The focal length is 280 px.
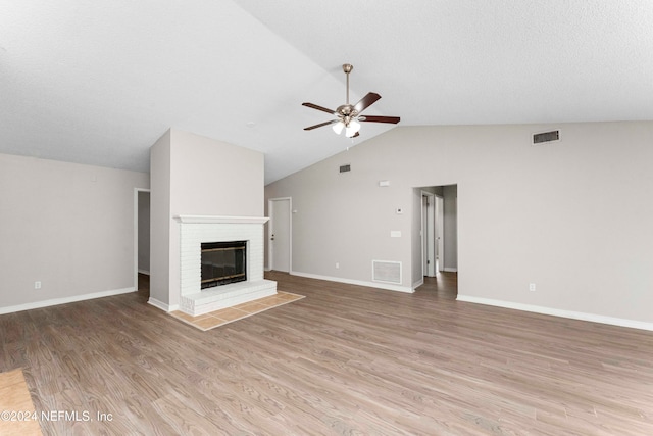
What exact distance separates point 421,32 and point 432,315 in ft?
11.7

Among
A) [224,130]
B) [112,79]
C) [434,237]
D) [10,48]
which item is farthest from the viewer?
[434,237]

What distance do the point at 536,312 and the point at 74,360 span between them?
18.9 feet

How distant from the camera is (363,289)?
18.7 ft

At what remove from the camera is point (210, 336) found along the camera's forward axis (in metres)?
3.28

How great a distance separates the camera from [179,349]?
294 cm

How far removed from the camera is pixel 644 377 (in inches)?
95.5

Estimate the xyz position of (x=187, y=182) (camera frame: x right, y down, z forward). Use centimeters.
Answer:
(-220, -56, 441)

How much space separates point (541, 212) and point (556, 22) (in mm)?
2987

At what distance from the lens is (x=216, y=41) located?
2.80 metres

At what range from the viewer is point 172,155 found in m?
4.21

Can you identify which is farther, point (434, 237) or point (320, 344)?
point (434, 237)

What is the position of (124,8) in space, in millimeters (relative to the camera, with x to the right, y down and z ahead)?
(-1659, -1722, 2293)

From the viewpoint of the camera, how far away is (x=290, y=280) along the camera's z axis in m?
6.54

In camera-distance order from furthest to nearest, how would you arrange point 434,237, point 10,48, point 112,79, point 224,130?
point 434,237, point 224,130, point 112,79, point 10,48

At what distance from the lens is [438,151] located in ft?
16.9

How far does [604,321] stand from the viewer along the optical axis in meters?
3.77

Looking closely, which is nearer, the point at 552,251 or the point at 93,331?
the point at 93,331

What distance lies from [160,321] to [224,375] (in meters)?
1.96

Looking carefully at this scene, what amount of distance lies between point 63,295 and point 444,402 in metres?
5.95

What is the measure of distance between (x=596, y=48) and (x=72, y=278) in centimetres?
747

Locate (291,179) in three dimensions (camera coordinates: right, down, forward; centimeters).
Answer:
(-94, -103, 741)

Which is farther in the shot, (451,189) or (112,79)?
(451,189)
